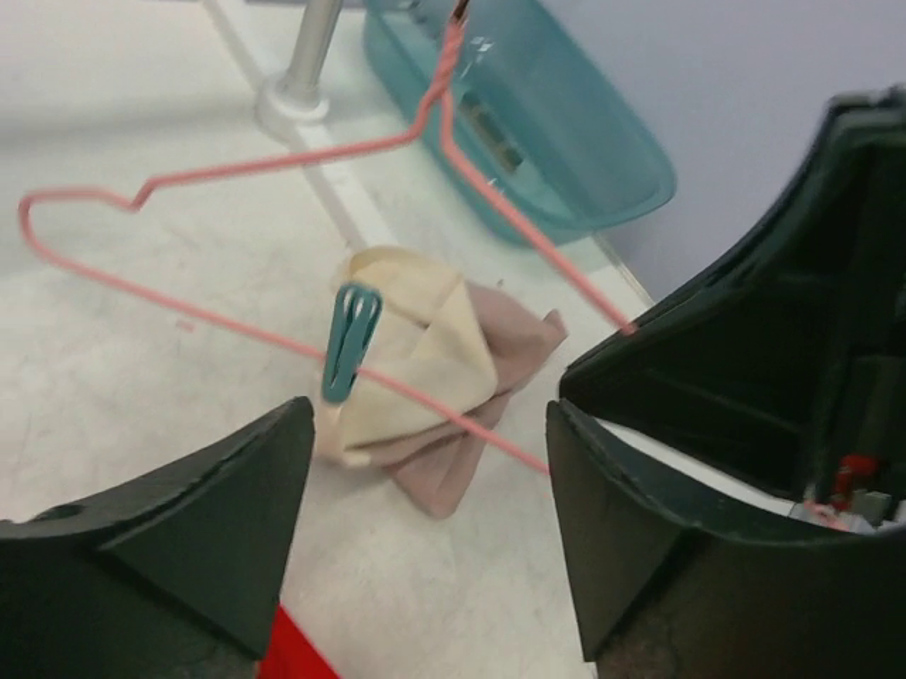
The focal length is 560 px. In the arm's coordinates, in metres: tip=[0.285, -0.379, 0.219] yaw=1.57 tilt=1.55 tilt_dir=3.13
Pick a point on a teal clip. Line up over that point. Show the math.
Teal clip: at (341, 361)
Spot straight below the gripper: (262, 582)
Gap right in the image ≈ -0.005 m, after correcting for the viewing angle (in raw pixels, the point is right of the landing spot)
Gap up in the image ≈ 0.068 m
Image right, in the arm's axes = (cos(yaw), sin(yaw)) = (cos(1.57), sin(1.57)) = (0.001, 1.000)
Image up, in the arm's axes = (-sin(yaw), cos(yaw)) = (-1.000, 0.001)
Move = gap right × image right + gap up × image up = -0.005 × (0.001, 1.000) + 0.068 × (-1.000, 0.001) = (-0.068, -0.005) m
Goal = tip + move = (0.285, -0.379) + (-0.068, -0.005) = (0.217, -0.384) m
Length of the move = √((-0.068)² + (-0.005)²) = 0.068 m
Already lined up (within 0.02 m)? 0.068 ≥ 0.02, so no
